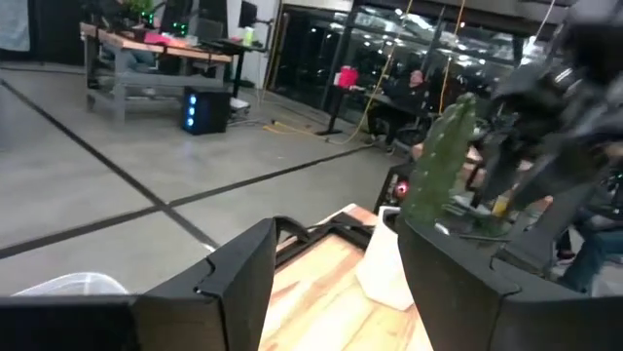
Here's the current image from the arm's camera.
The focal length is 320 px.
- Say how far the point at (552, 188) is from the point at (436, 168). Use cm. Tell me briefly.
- About 20cm.
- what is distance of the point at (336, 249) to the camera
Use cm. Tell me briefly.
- Estimated at 69cm.
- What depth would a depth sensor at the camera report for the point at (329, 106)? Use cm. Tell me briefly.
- 548cm, roughly.
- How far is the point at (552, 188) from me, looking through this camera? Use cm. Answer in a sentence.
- I'd estimate 30cm.
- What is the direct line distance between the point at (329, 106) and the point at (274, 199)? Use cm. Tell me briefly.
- Roughly 314cm in a straight line.
